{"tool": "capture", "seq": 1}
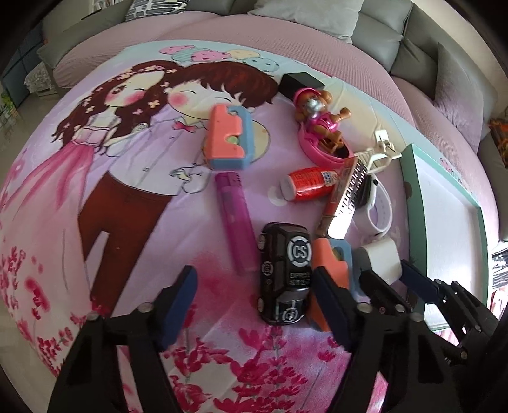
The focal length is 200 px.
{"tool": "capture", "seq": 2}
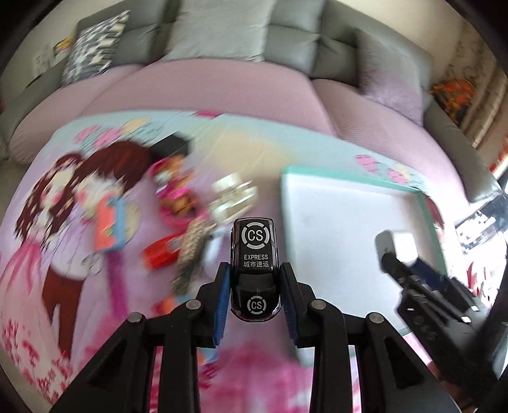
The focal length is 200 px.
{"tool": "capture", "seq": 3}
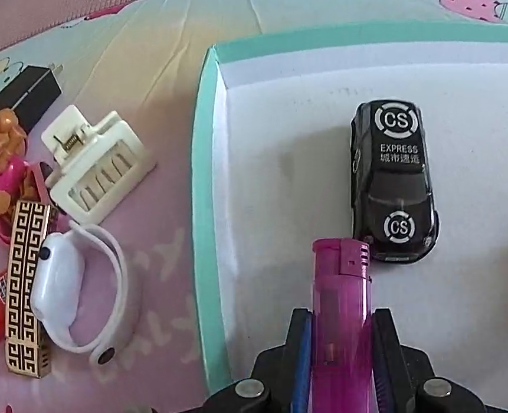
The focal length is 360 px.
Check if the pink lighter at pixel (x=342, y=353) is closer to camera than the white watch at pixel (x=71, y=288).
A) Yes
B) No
A
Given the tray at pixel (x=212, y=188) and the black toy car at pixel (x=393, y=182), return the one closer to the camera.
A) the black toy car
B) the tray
A
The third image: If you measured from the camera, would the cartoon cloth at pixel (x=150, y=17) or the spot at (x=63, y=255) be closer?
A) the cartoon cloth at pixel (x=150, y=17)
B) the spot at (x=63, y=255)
B
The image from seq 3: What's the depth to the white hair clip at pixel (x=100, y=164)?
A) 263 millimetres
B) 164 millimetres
B
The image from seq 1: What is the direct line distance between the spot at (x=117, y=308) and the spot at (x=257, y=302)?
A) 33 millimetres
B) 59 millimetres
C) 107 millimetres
C
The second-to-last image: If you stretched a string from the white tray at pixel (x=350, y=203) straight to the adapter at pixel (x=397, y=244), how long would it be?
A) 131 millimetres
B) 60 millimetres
A
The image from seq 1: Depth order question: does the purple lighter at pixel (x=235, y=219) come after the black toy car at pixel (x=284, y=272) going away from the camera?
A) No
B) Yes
B
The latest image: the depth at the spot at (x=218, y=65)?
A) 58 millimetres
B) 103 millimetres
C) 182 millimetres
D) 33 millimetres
C
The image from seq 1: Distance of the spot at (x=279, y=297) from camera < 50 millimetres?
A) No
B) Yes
A
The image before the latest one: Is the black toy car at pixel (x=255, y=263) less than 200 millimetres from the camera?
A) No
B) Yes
B
